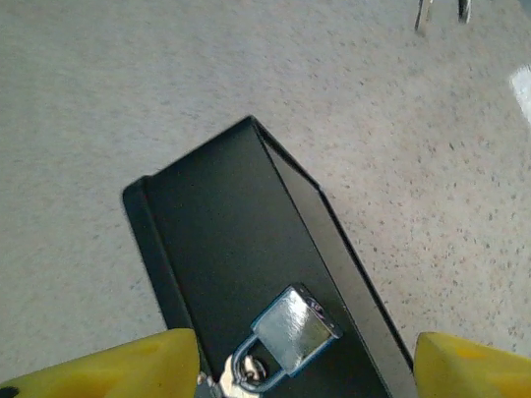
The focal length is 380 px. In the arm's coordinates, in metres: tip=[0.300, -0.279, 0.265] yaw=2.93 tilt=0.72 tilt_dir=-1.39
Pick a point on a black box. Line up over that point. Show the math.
Black box: pixel (233, 225)
Where the gripper would land: (361, 323)
Error right in the picture ~ -0.062 m
Error up in the picture ~ 0.044 m
Picture right, in the arm's axes = (cos(yaw), sin(yaw)) = (cos(2.93), sin(2.93)) = (-0.978, 0.210)
Picture up, in the arm's axes = (-sin(yaw), cos(yaw)) = (-0.210, -0.978)
Move = error right * picture right + error up * picture up = -0.062 * (-0.978, 0.210) + 0.044 * (-0.210, -0.978) = (0.051, -0.056) m
Target = tip + move = (0.300, -0.279) + (0.051, -0.056) = (0.351, -0.335) m
Length of the move = sqrt(0.051**2 + (-0.056)**2) = 0.076 m
Lined up already (within 0.02 m)? 0.076 >= 0.02, so no
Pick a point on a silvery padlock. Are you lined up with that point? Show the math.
Silvery padlock: pixel (294, 328)
Where the gripper would land: (361, 323)
Error right in the picture ~ -0.025 m
Error up in the picture ~ -0.002 m
Picture right, in the arm's axes = (cos(yaw), sin(yaw)) = (cos(2.93), sin(2.93)) = (-0.978, 0.210)
Picture up, in the arm's axes = (-sin(yaw), cos(yaw)) = (-0.210, -0.978)
Move = error right * picture right + error up * picture up = -0.025 * (-0.978, 0.210) + (-0.002) * (-0.210, -0.978) = (0.025, -0.003) m
Target = tip + move = (0.300, -0.279) + (0.025, -0.003) = (0.325, -0.282) m
Length of the move = sqrt(0.025**2 + (-0.003)**2) = 0.025 m
Lined up (within 0.02 m)? 0.025 >= 0.02, so no
